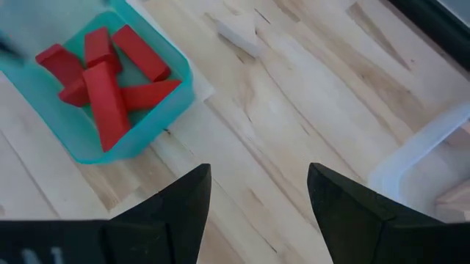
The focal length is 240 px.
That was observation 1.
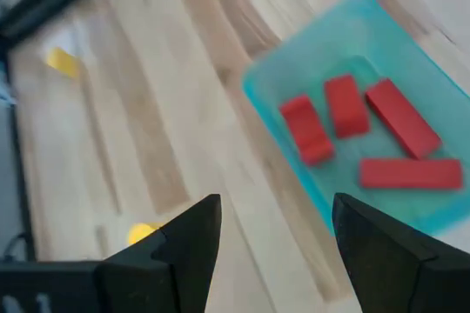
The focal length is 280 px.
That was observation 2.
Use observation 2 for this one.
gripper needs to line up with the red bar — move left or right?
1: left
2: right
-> 2
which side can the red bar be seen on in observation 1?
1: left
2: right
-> 1
